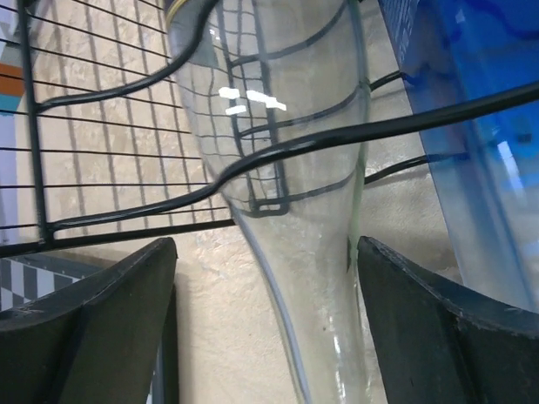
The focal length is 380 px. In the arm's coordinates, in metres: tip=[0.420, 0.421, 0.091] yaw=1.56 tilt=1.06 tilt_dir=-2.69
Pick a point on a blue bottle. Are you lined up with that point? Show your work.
Blue bottle: at (530, 177)
Going straight down, the gripper lands at: (273, 265)
Offset right in the picture ~ 0.085 m
Offset up in the picture ~ 0.034 m
Picture right, in the arm's axes = (cos(yaw), sin(yaw)) = (cos(1.56), sin(1.56)) = (0.011, 1.000)
Picture up, in the arm's axes = (-sin(yaw), cos(yaw)) = (-1.000, 0.011)
Move = offset right * picture right + offset up * picture up = 0.085 * (0.011, 1.000) + 0.034 * (-1.000, 0.011) = (-0.033, 0.085) m
New position = tip + move = (0.420, 0.421) + (-0.033, 0.085) = (0.387, 0.506) m
Distance to move = sqrt((-0.033)**2 + 0.085**2) = 0.091 m
Lined up (within 0.02 m)? 0.091 >= 0.02, so no
